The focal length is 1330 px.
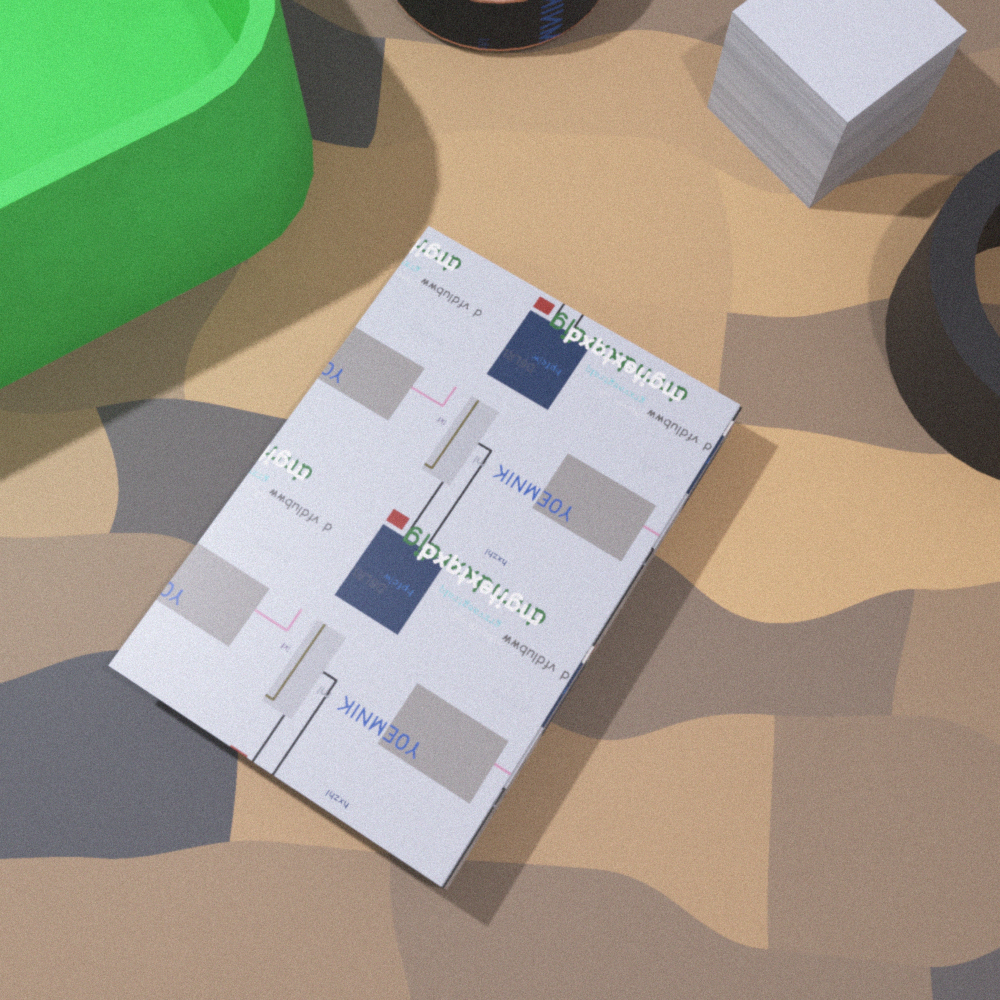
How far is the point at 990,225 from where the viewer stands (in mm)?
433

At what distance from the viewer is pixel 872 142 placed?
451 mm

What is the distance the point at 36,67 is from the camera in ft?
1.557

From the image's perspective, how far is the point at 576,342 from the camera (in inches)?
16.58

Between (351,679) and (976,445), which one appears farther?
(976,445)

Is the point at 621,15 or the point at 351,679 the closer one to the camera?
the point at 351,679

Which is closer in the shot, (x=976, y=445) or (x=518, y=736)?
(x=518, y=736)

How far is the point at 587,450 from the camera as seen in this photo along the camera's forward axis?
410mm

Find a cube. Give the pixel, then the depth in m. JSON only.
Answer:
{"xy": [829, 82], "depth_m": 0.417}

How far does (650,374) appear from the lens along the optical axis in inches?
16.46

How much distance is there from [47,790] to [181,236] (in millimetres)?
176

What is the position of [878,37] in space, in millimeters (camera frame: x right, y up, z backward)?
(120, 147, -422)

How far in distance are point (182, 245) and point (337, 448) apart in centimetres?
8.5

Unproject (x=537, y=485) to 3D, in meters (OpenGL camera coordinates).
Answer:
(0.011, 0.004, -0.407)

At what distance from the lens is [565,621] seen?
15.52 inches

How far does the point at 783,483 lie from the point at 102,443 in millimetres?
223

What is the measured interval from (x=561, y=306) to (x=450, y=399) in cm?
4.7

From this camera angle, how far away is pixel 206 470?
43.3 centimetres
